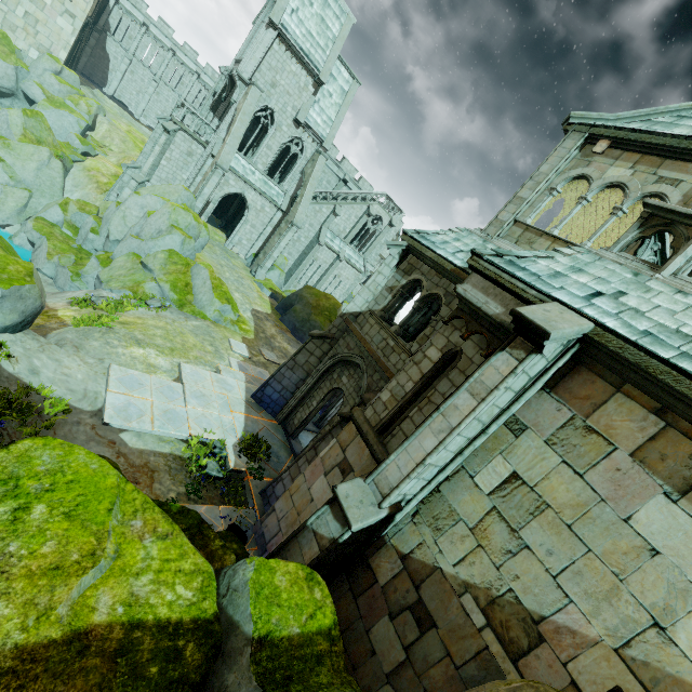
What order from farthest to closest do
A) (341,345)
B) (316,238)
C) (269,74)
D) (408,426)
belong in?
(316,238) → (269,74) → (341,345) → (408,426)

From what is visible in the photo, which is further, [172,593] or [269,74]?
[269,74]

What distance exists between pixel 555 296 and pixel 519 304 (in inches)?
25.2

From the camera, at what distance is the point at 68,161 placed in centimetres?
2784

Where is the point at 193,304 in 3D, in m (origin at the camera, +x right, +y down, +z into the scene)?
(-7.97, -2.17, 18.03)

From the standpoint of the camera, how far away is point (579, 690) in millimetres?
4184

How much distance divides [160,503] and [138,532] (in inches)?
82.7

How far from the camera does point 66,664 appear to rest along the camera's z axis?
216 cm

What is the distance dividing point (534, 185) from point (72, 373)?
14.2 m

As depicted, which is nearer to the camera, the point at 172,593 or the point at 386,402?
the point at 172,593

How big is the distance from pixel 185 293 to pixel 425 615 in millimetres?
17259

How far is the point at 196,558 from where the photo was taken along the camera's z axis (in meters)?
3.20

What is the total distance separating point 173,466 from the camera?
29.6ft

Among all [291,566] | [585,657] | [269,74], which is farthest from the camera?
[269,74]

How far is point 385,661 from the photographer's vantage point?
5723 millimetres

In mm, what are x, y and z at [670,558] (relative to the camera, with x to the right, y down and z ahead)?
(3822, 2499, 4070)

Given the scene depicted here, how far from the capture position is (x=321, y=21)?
2645 centimetres

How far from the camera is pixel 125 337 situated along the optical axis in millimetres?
11789

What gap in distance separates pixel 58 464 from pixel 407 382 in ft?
19.2

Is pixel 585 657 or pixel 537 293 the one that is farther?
pixel 537 293

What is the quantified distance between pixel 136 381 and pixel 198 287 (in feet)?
30.3

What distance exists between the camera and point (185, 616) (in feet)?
9.05

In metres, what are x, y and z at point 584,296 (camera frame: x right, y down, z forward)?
(3.87, -0.80, 5.61)
